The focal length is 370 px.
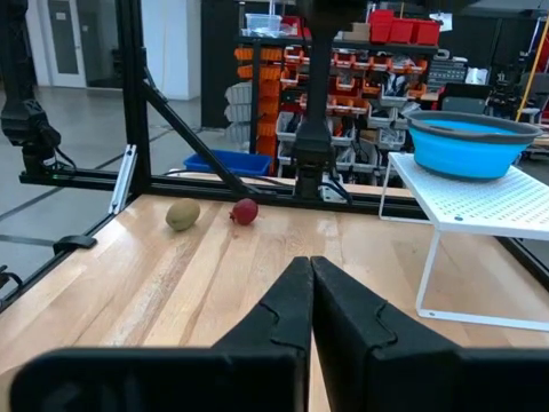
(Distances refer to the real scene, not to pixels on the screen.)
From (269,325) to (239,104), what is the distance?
2.862m

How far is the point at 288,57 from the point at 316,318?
8.424ft

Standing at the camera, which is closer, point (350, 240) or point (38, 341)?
point (38, 341)

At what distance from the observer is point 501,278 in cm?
57.1

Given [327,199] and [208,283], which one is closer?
[208,283]

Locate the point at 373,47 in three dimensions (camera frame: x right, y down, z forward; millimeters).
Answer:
(595, -953, 2222)

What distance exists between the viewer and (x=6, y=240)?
214.3 cm

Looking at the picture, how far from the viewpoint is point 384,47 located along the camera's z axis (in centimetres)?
221.3

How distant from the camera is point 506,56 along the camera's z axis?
3.752m

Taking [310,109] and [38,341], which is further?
[310,109]

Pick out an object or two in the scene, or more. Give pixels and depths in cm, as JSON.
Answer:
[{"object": "white perforated stand", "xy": [523, 212], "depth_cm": 46.2}]

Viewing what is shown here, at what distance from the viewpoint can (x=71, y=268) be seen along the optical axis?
0.526 m

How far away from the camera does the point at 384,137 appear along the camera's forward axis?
2.282 m

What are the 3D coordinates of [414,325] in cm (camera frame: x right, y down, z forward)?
(2.5, 2.1, 6.5)

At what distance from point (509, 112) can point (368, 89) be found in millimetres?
1251

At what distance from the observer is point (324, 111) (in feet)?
2.342

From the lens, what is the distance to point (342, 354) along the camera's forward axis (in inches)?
2.80

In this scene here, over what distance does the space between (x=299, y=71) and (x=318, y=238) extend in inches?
80.11
